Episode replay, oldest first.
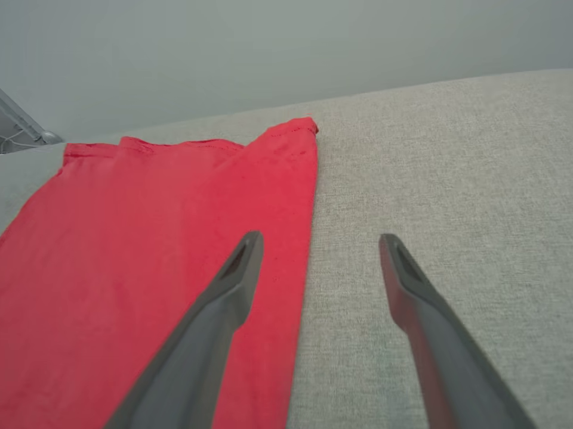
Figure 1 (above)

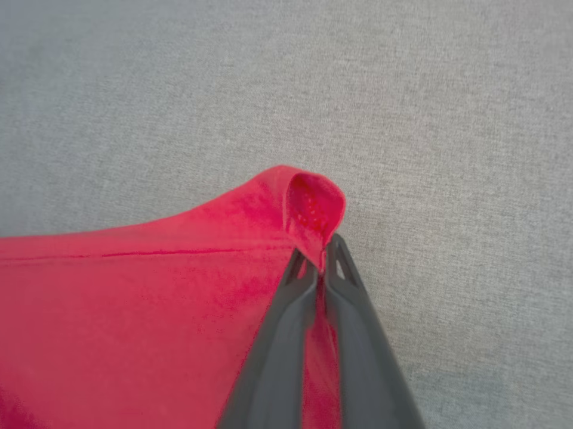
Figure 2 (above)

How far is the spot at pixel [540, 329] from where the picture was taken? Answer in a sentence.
It's about 0.144 m away.

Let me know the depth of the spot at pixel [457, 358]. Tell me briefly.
0.151 m from the camera.

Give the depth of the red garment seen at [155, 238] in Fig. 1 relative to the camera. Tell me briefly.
Maybe 0.255 m.

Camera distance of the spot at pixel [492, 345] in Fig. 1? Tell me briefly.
Depth: 0.150 m.

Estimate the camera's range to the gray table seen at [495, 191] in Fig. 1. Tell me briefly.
0.206 m.

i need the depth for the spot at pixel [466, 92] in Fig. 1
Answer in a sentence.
It's about 0.292 m away.

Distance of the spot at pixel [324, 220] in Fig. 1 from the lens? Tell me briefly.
Around 0.225 m.

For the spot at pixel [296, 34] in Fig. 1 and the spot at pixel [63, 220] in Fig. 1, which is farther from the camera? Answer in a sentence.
The spot at pixel [296, 34] in Fig. 1 is further.

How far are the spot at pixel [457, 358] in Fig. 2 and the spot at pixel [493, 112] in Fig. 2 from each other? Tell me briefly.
~0.150 m

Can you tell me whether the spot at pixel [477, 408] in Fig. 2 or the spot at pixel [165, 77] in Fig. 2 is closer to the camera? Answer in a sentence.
It's the spot at pixel [477, 408] in Fig. 2.

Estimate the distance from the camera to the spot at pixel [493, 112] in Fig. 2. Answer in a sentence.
The depth is 0.174 m.

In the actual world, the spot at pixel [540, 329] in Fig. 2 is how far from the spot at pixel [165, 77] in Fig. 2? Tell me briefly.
Just about 0.300 m.

